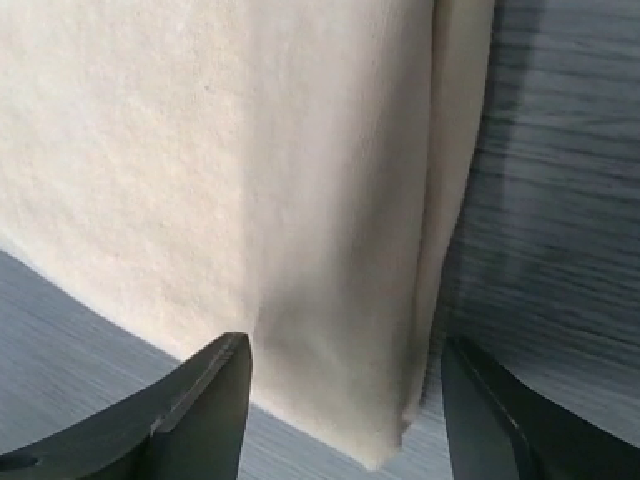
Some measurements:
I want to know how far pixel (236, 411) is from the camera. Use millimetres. It's 131 millimetres away.
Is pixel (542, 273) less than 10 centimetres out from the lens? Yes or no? no
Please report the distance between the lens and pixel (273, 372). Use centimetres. About 15.8 centimetres from the camera.
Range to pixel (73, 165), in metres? Estimated at 0.189 metres.
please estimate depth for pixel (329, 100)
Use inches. About 5.0 inches from the camera.
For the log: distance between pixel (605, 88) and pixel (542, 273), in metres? It comes to 0.038 metres.
